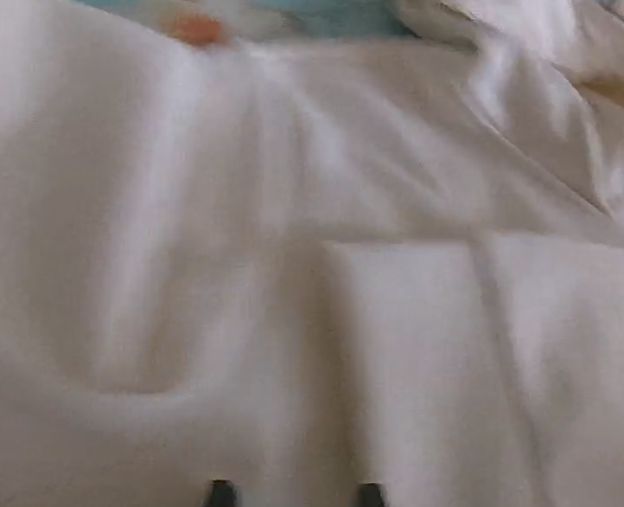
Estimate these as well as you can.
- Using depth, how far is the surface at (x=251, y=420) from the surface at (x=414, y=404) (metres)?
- Somewhere around 0.045m.
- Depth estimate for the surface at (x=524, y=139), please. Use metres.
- Depth: 0.231m.
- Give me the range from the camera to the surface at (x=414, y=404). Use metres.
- It's 0.140m away.
